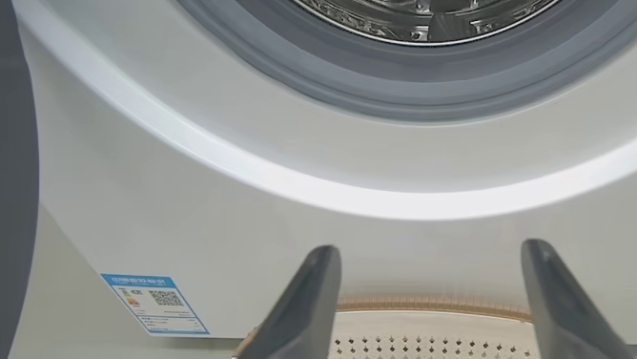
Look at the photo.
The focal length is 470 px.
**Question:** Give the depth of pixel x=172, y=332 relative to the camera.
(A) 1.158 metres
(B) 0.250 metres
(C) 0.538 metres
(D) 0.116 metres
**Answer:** (C) 0.538 metres

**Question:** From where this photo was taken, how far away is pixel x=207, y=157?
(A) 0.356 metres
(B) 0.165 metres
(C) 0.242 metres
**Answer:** (A) 0.356 metres

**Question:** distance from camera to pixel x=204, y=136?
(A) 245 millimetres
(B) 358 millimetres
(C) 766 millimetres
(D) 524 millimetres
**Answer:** (B) 358 millimetres

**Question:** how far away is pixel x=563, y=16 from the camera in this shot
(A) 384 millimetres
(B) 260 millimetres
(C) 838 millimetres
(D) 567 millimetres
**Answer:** (B) 260 millimetres

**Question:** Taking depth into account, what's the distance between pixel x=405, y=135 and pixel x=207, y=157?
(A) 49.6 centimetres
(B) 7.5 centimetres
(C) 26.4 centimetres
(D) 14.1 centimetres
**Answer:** (D) 14.1 centimetres

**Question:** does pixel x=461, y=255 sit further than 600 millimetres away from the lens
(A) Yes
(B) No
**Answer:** (B) No

